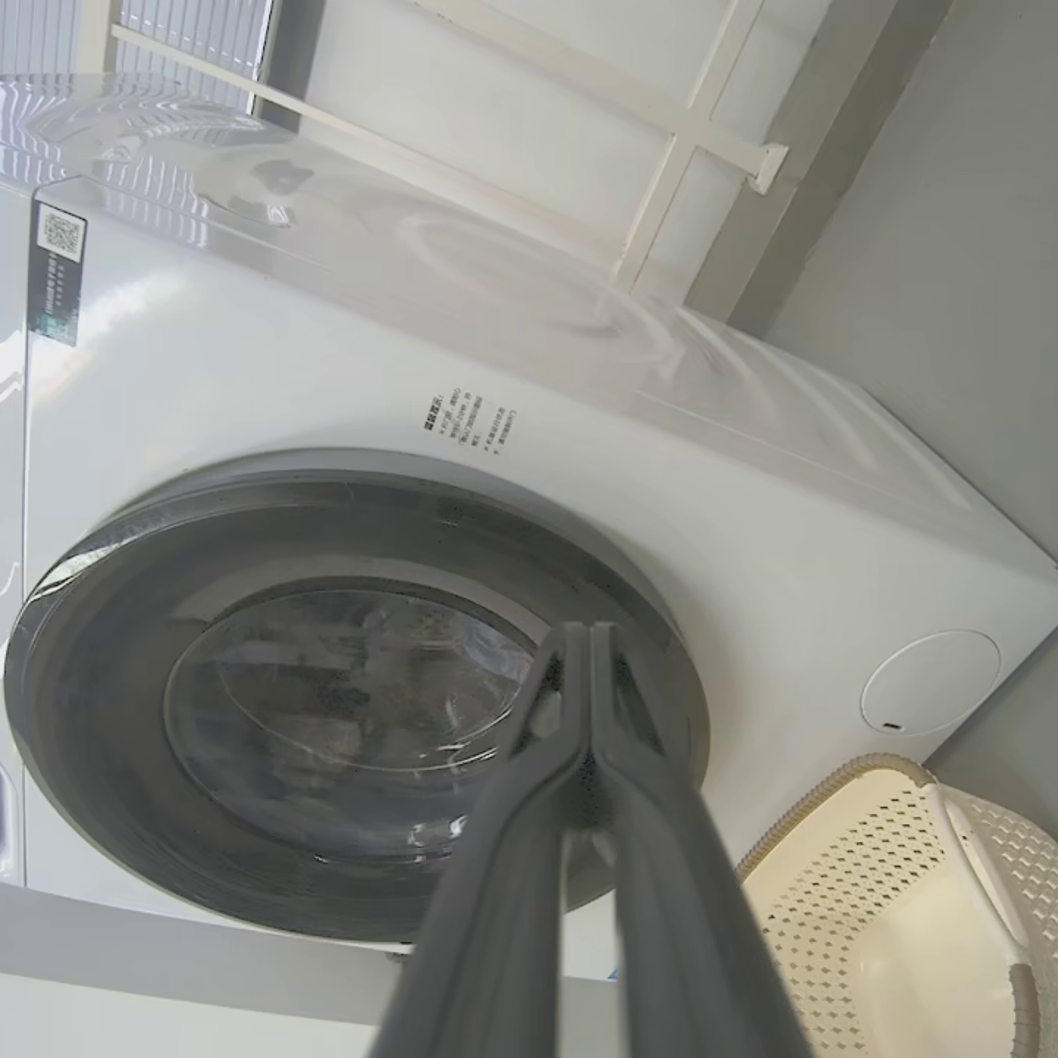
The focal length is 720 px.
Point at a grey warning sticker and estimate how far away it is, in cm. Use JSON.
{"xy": [469, 416], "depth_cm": 38.7}
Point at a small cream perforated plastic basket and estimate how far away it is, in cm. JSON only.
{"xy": [945, 945], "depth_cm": 52.8}
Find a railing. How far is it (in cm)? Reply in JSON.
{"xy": [684, 119], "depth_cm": 99.7}
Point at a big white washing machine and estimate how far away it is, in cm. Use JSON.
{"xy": [266, 438], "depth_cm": 38.9}
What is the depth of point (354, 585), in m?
0.427
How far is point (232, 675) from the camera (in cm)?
50.7
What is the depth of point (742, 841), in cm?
61.0
